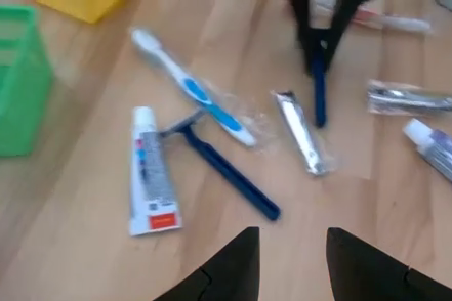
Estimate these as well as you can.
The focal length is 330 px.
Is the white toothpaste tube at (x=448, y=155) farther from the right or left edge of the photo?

left

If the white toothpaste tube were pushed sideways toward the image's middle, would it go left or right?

left

